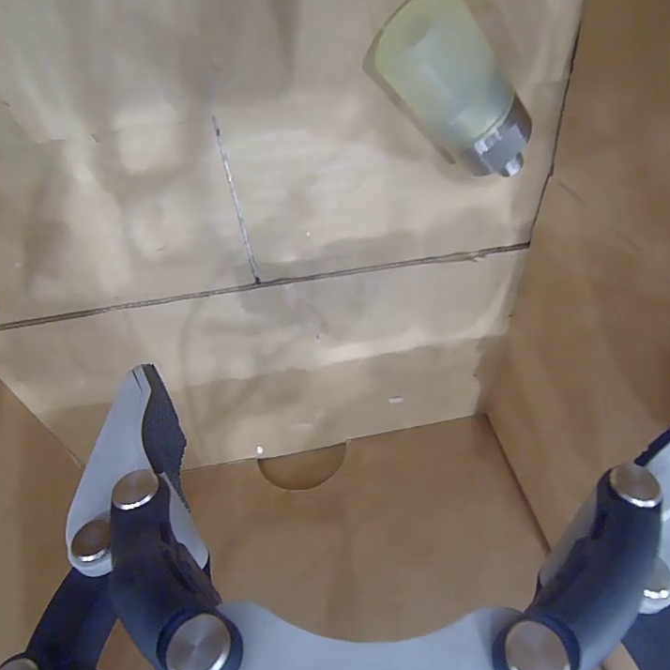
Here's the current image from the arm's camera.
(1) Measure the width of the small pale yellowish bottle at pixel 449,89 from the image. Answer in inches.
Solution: 1.2
